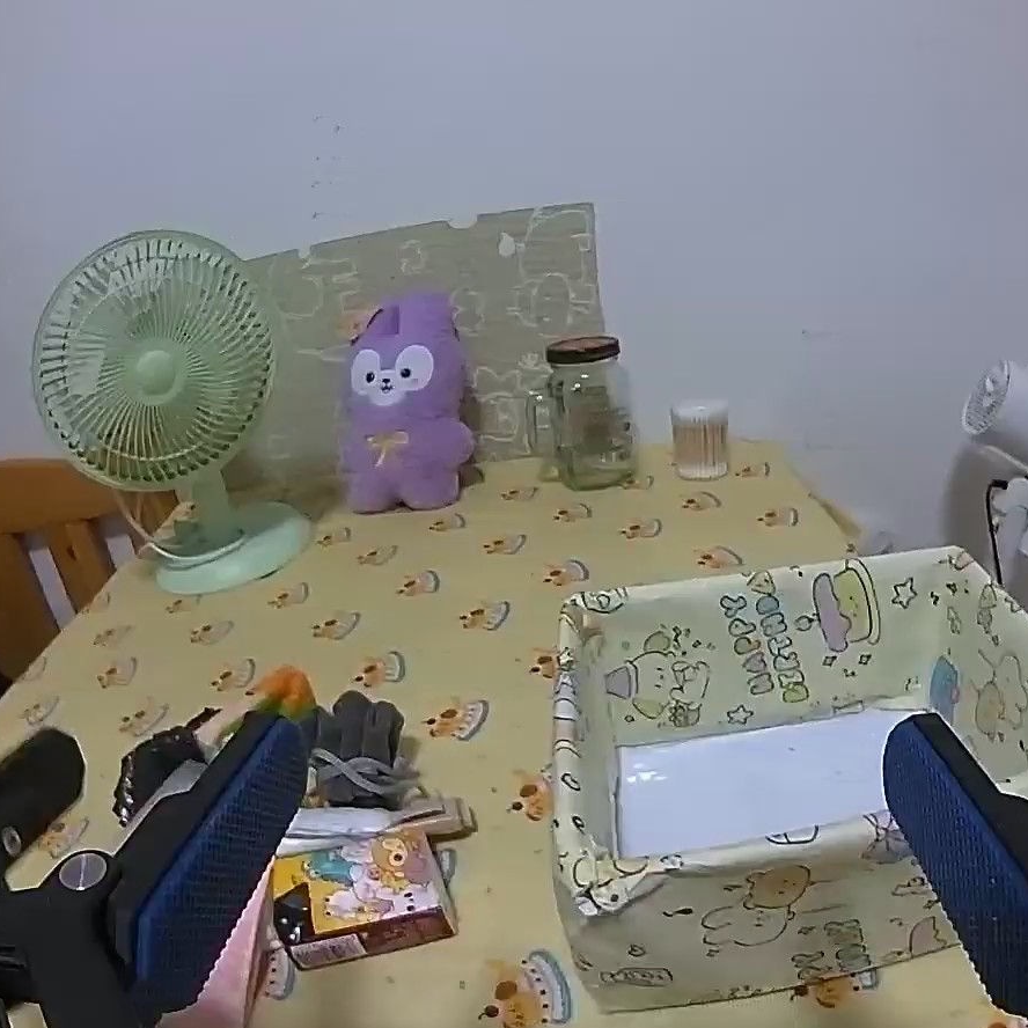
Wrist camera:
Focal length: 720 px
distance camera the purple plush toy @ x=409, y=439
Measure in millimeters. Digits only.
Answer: 682
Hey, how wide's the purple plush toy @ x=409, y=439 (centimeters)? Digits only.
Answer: 11.7
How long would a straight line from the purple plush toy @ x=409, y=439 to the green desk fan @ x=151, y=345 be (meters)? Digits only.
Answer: 0.276
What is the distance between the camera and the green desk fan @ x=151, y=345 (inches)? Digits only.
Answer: 18.4
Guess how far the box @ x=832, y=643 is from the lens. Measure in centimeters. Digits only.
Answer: 32.3
